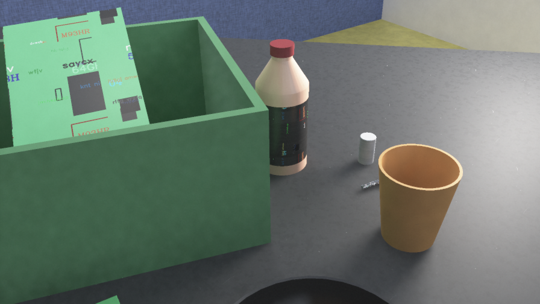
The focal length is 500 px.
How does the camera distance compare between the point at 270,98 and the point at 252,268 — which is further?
the point at 270,98

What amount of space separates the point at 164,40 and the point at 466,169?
1.490 feet

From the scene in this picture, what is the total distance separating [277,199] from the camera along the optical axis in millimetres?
640

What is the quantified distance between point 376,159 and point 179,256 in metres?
0.318

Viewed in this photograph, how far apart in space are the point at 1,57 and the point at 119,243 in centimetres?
32.6

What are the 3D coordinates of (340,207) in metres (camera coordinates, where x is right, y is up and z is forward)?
(0.088, -0.068, 0.625)

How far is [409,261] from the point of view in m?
0.546

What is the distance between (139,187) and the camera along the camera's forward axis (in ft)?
1.577

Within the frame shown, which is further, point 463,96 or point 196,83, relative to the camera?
point 463,96

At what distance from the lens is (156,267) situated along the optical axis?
0.539m

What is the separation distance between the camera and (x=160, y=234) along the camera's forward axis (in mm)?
518

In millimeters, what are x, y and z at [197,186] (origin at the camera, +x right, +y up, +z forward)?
(-72, -34, 501)

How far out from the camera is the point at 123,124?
0.536 metres

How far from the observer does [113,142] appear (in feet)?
1.469

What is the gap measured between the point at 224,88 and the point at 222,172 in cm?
14.9

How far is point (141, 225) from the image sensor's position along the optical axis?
19.84 inches

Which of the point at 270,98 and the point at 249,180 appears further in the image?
the point at 270,98
